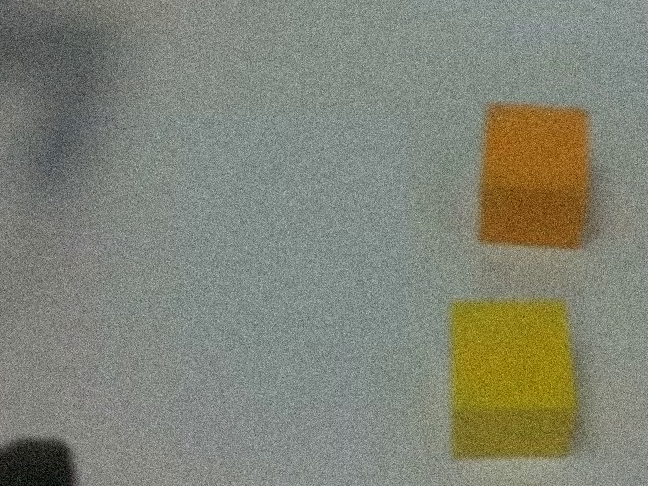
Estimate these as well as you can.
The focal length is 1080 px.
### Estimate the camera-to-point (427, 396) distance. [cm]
39 centimeters

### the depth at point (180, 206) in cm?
45 centimeters

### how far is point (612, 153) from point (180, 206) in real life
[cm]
18 centimeters

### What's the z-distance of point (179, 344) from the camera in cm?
41 centimeters

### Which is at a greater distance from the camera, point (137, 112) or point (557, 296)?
point (137, 112)

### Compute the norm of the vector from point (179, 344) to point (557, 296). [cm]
14 centimeters

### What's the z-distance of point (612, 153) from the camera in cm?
44 centimeters

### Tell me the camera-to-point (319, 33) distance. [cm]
51 centimeters

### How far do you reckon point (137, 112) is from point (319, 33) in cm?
9 centimeters

